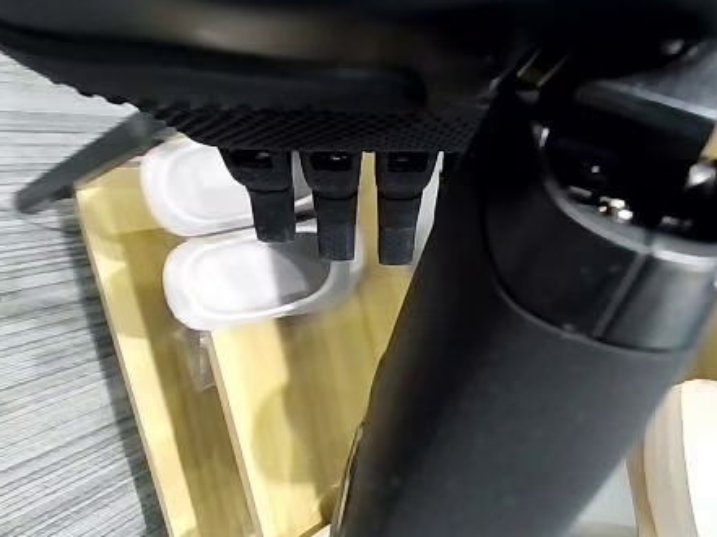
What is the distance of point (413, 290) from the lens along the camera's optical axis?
69 millimetres

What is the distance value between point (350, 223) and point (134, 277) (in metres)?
0.514

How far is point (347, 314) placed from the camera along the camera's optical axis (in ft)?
1.873

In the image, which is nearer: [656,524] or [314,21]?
[314,21]

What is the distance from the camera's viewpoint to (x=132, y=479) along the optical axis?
683mm

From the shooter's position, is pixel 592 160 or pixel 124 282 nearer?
pixel 592 160

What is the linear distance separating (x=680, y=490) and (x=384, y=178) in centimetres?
21.3

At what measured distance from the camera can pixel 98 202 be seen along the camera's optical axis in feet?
1.946

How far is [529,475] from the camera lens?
0.065m

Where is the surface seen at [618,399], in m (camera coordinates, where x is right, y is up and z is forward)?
(0.030, -0.015, 0.056)

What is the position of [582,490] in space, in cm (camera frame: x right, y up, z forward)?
(3.0, -3.0, 6.6)

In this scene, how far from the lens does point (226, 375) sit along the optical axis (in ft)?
1.414

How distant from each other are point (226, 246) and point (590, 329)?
1.245 feet

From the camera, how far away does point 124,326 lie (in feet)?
2.028

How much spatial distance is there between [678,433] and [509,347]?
22.6cm

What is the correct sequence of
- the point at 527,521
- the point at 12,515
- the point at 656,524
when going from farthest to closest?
the point at 12,515
the point at 656,524
the point at 527,521

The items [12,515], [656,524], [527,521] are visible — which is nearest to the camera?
[527,521]

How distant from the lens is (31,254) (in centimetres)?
61.2

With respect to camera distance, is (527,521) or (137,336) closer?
(527,521)

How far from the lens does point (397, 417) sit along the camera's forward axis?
0.235 ft

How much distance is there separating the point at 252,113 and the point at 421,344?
4.1 cm

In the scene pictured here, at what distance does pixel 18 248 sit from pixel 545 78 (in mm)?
693

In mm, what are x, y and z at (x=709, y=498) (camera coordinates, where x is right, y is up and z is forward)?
(164, -107, 228)
